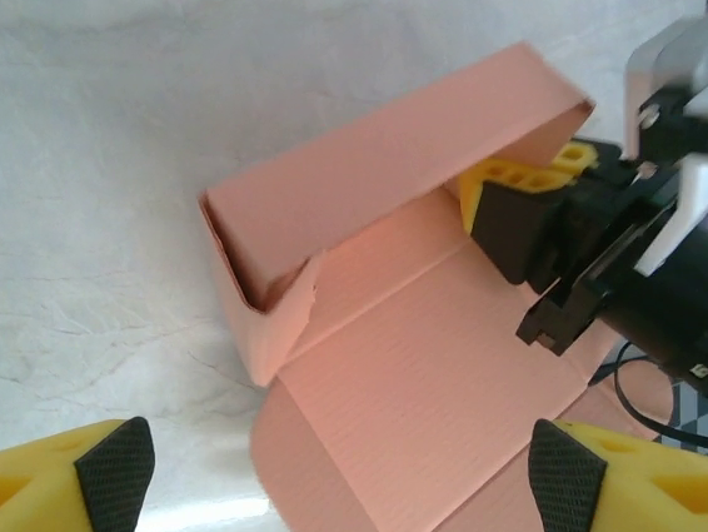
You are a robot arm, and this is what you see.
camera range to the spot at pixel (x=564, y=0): 17.4 inches
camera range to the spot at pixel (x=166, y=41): 9.2 inches
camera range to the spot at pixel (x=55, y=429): 8.0 inches
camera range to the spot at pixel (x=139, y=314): 8.9 inches
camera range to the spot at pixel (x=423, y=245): 10.7 inches
